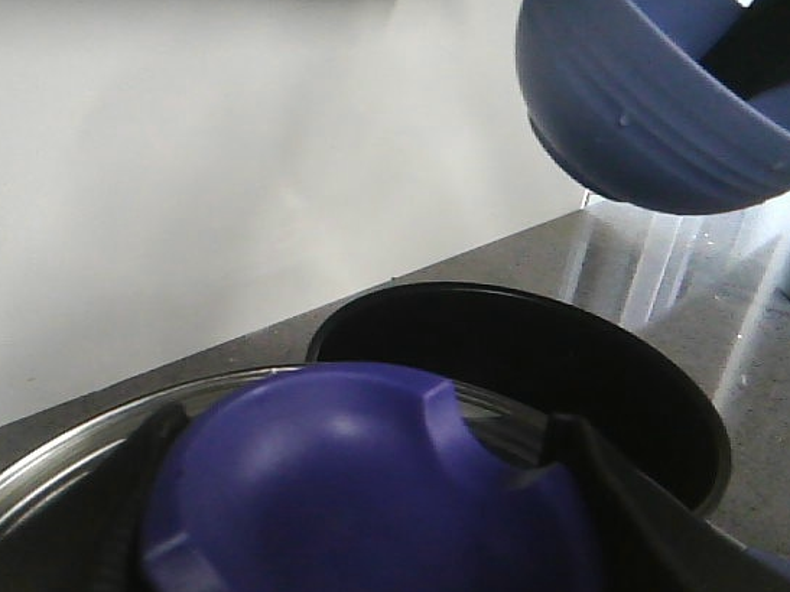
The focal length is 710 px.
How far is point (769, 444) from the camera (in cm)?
51.0
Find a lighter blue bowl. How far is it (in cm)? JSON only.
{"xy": [660, 78], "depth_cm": 23.5}
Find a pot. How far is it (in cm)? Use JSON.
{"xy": [517, 373], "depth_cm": 39.2}
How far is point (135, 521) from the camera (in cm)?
8.1
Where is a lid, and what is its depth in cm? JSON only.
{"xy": [39, 484], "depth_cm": 22.0}
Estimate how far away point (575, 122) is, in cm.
26.5
